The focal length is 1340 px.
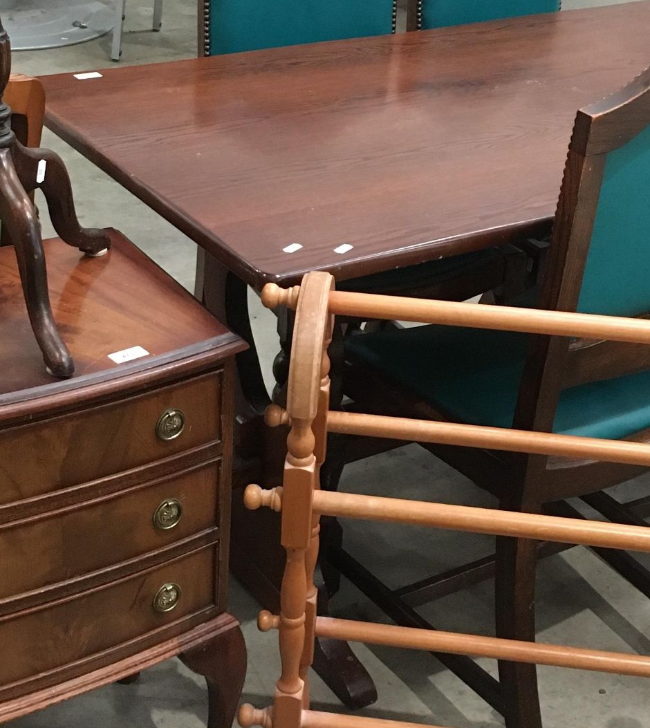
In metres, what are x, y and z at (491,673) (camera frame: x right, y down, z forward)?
(0.27, 0.50, 2.17)

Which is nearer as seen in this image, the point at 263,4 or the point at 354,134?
the point at 354,134

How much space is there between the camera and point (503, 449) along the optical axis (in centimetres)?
164

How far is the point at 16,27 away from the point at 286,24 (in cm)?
271

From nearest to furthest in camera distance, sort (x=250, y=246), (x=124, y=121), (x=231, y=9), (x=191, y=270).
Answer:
(x=250, y=246)
(x=124, y=121)
(x=231, y=9)
(x=191, y=270)

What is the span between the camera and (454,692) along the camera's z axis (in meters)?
2.11

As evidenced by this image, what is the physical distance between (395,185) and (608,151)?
409 millimetres

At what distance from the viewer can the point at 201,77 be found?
7.62 feet

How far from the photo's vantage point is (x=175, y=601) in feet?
5.39

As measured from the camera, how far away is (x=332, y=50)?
8.26 feet

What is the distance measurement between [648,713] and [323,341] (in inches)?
41.0

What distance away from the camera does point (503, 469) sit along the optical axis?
1871 mm

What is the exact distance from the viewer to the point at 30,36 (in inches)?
196

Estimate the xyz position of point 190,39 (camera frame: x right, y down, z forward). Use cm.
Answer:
(-52, -125, 515)

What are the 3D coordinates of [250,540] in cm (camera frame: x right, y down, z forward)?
(-12, 30, 224)

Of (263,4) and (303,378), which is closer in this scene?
(303,378)

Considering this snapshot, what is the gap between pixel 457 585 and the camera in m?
2.14

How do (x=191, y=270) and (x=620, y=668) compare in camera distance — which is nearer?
(x=620, y=668)

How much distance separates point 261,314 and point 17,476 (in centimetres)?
175

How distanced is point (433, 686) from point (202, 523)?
2.19 ft

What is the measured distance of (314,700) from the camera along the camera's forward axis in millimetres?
2083

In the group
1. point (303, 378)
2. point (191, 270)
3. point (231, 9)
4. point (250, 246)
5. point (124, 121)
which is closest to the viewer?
point (303, 378)

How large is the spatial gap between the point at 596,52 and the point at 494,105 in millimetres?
425
